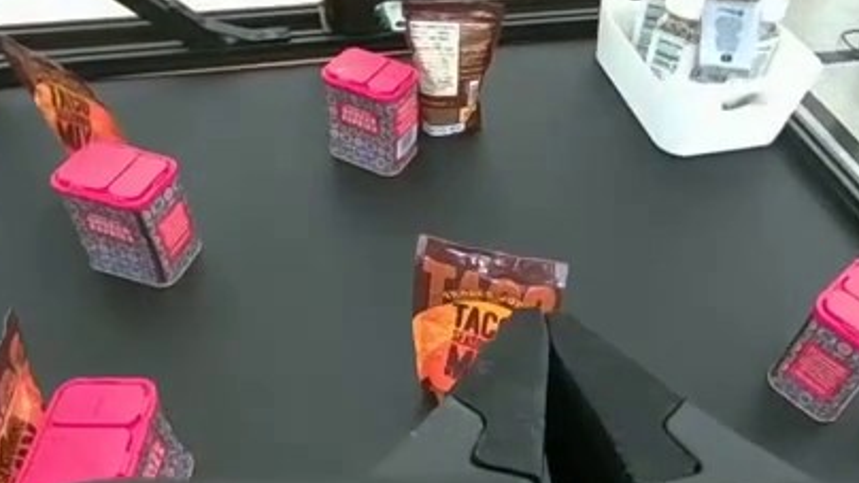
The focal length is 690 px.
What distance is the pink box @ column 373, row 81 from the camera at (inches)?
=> About 20.4 in
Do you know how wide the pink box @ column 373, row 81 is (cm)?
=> About 7.1 cm
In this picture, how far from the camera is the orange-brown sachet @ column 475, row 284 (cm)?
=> About 36.1 cm
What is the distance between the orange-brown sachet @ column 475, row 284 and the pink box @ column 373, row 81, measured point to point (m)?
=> About 0.222 m
